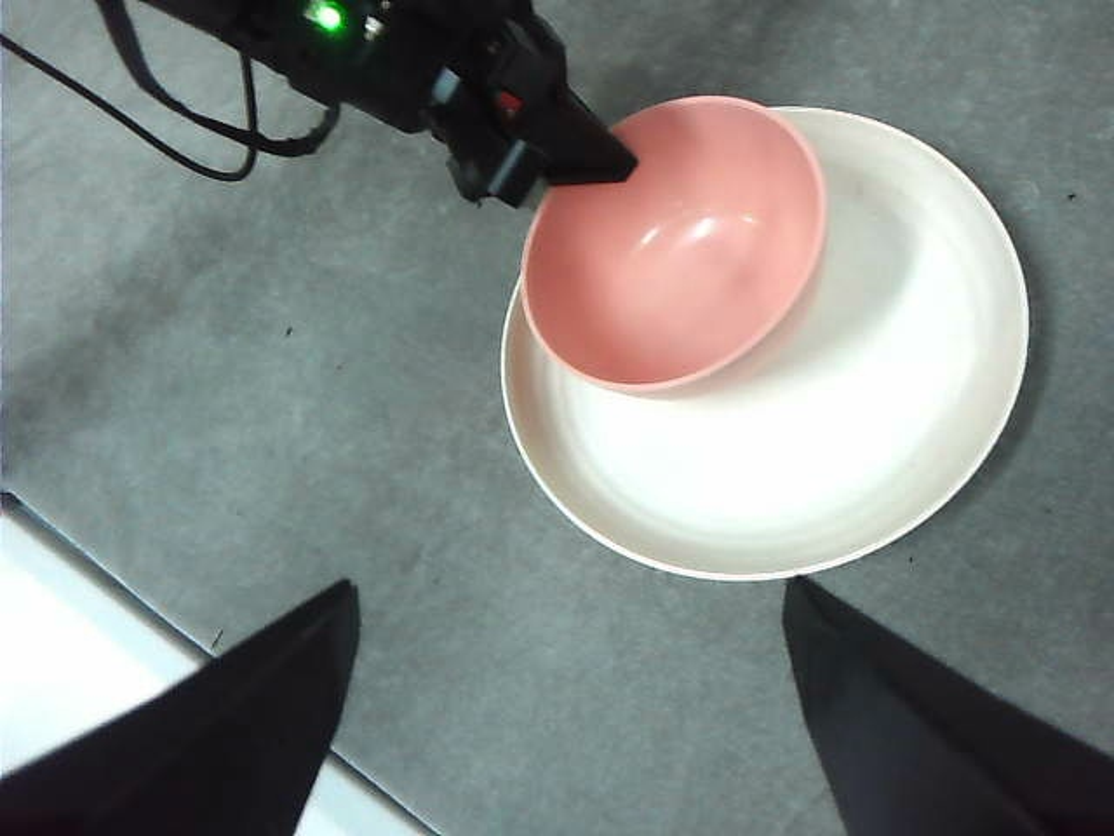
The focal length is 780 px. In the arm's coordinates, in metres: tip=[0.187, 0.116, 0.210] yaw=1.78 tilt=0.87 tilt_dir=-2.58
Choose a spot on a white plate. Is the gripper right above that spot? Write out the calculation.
White plate: pixel (798, 460)
Where the gripper would land: (765, 702)
Error right in the image ≈ 0.022 m
Error up in the image ≈ 0.088 m
Image right, in the arm's axes = (cos(yaw), sin(yaw)) = (cos(1.78), sin(1.78)) = (-0.208, 0.978)
Image up, in the arm's axes = (-sin(yaw), cos(yaw)) = (-0.978, -0.208)
Move = error right × image right + error up × image up = 0.022 × (-0.208, 0.978) + 0.088 × (-0.978, -0.208) = (-0.091, 0.003) m
Goal = tip + move = (0.187, 0.116) + (-0.091, 0.003) = (0.096, 0.119) m
Distance to move = √((-0.091)² + 0.003²) = 0.091 m
Lined up (within 0.02 m)? 0.091 ≥ 0.02, so no
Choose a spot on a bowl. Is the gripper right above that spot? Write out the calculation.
Bowl: pixel (658, 274)
Where the gripper would land: (765, 702)
Error right in the image ≈ -0.026 m
Error up in the image ≈ 0.172 m
Image right, in the arm's axes = (cos(yaw), sin(yaw)) = (cos(1.78), sin(1.78)) = (-0.208, 0.978)
Image up, in the arm's axes = (-sin(yaw), cos(yaw)) = (-0.978, -0.208)
Move = error right × image right + error up × image up = -0.026 × (-0.208, 0.978) + 0.172 × (-0.978, -0.208) = (-0.163, -0.061) m
Goal = tip + move = (0.187, 0.116) + (-0.163, -0.061) = (0.024, 0.055) m
Distance to move = √((-0.163)² + (-0.061)²) = 0.174 m
Lined up (within 0.02 m)? 0.174 ≥ 0.02, so no
